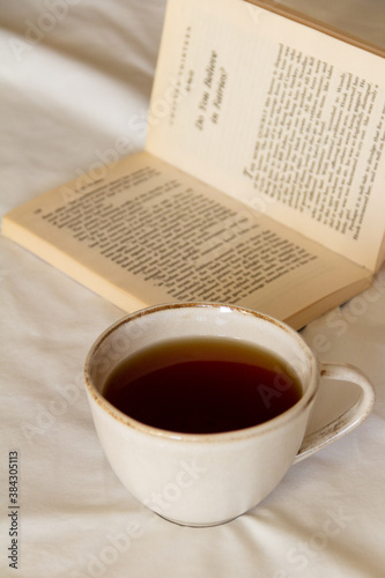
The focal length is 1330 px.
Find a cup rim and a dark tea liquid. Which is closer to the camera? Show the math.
Cup rim: at (202, 436), depth ≈ 51.7 cm
Dark tea liquid: at (201, 386), depth ≈ 57.6 cm
Depths: 51.7 < 57.6
Closer to the camera: cup rim
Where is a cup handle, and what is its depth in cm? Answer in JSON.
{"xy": [343, 419], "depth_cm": 58.6}
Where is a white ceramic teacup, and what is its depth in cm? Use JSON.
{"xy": [220, 456], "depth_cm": 52.4}
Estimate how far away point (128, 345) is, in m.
0.581
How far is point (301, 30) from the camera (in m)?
0.752
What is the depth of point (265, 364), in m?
0.582
